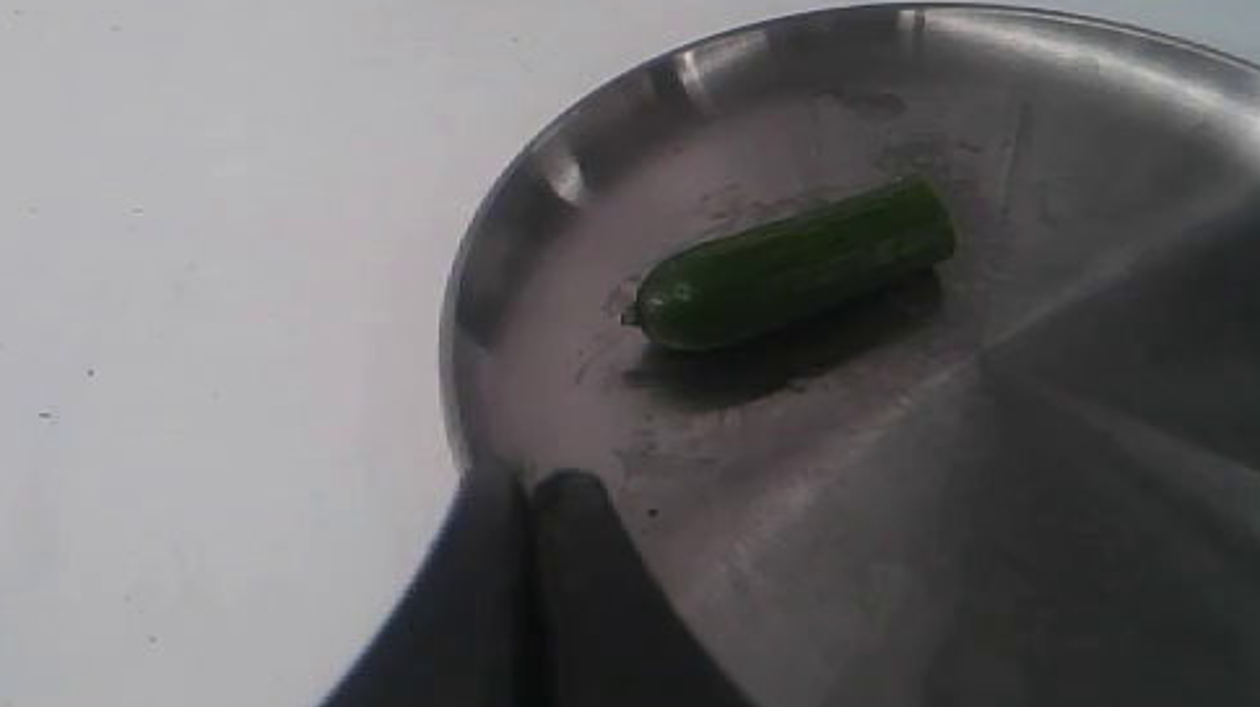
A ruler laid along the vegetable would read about 8.6 centimeters.
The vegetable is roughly 2.6 centimeters across.
